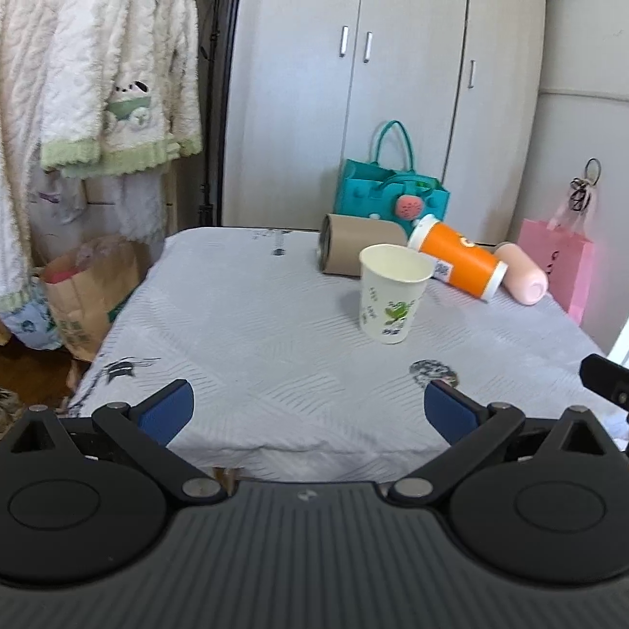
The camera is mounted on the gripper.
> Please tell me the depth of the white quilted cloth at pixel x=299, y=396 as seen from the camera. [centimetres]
27.8 cm
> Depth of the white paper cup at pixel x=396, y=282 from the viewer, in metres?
0.307 m
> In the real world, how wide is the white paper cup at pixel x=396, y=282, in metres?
0.058 m
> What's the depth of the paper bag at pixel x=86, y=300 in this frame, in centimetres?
88.6 cm
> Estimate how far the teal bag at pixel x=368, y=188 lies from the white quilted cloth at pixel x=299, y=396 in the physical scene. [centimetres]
72.2 cm
